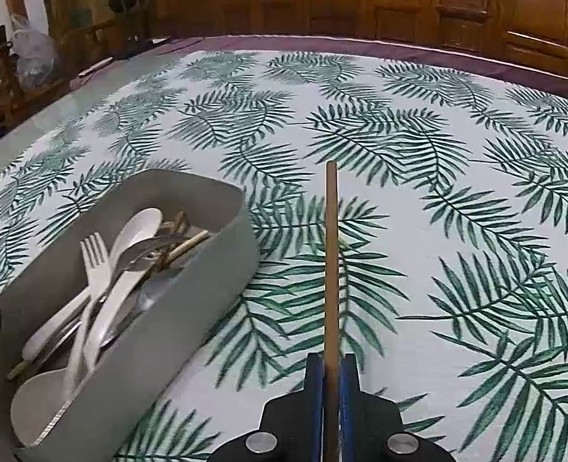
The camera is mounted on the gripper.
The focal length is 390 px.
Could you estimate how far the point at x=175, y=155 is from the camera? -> 43.2 centimetres
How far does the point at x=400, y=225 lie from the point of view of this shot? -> 28.6 centimetres
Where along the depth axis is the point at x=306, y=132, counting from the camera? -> 42.6 centimetres
